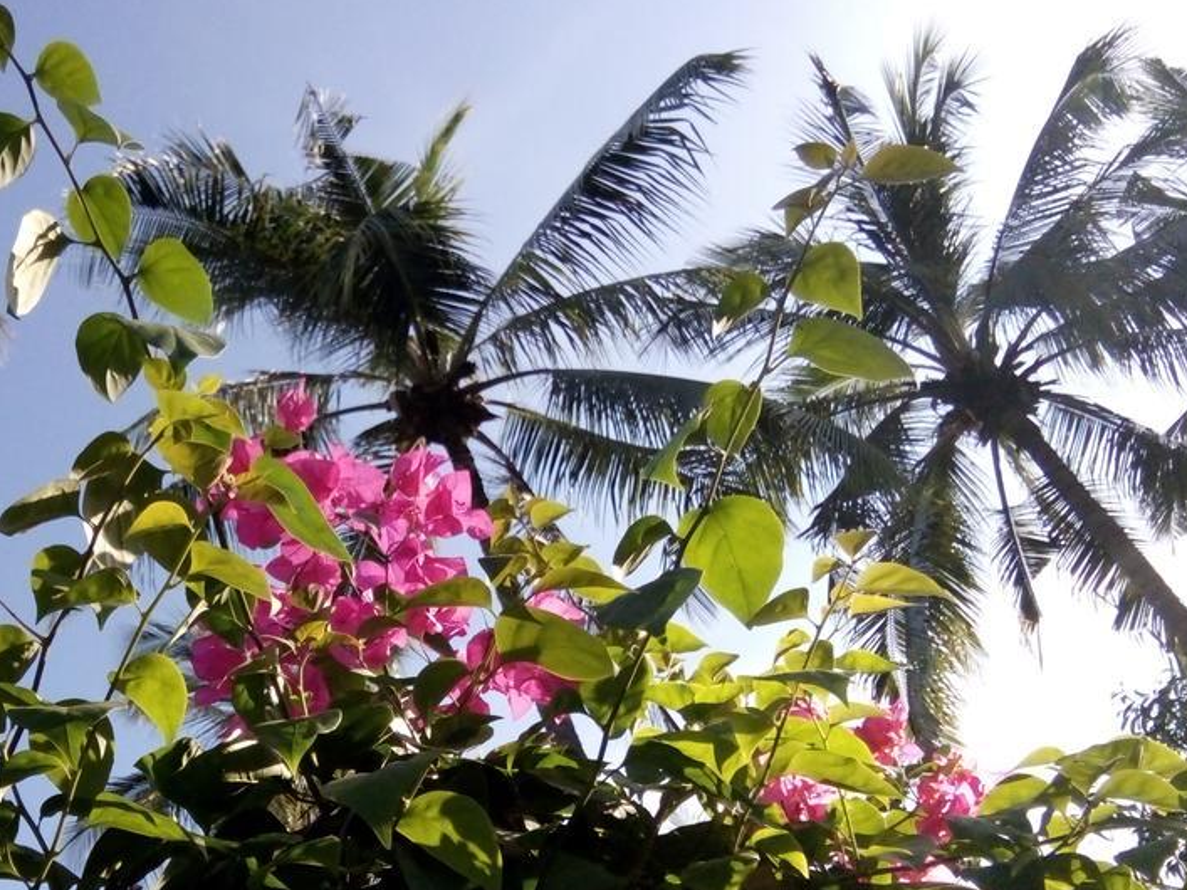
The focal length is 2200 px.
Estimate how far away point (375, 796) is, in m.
1.05
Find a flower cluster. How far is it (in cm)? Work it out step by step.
Pixel: (365, 590)
Edge pixels: (214, 501), (564, 682)
Size in pixels = sqrt((564 - 214)^2 + (682 - 501)^2) = 394 px
True size: about 25.4 cm
Depth = focal length * true size / size in pixels = 2200 * 25.4 / 394 = 141.8 cm
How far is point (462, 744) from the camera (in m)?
1.23
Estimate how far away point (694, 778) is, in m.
1.23
